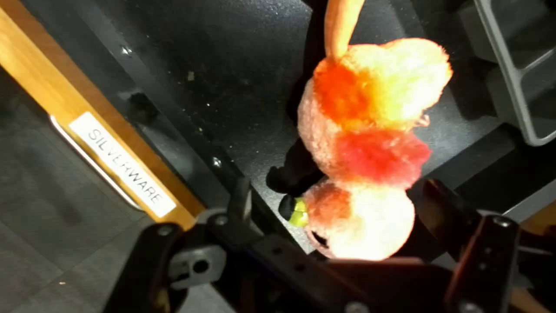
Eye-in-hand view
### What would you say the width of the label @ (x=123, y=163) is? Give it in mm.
13 mm

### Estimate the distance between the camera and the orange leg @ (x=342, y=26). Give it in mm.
199 mm

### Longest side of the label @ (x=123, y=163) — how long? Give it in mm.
71 mm

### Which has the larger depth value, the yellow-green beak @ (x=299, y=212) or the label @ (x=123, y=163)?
The yellow-green beak

